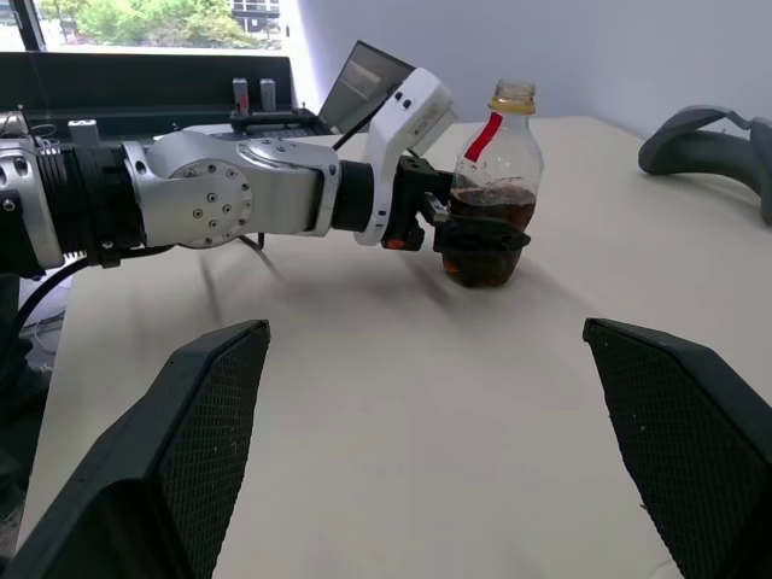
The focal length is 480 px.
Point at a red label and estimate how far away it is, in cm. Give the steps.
Location: (475, 150)
Edge pixels: (470, 159), (499, 114)
Size in the image = √((499 − 470)² + (159 − 114)²) = 54 px
Actual size ≈ 3.5 cm
Depth = focal length × actual size ÷ size in the image = 480 × 3.5 ÷ 54 = 31.1 cm
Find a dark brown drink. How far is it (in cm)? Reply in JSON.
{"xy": [473, 268], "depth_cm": 37.0}
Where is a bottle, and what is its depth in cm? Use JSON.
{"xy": [499, 165], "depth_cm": 32.8}
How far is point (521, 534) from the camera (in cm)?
22.4
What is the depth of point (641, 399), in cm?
8.3
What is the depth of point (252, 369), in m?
0.093
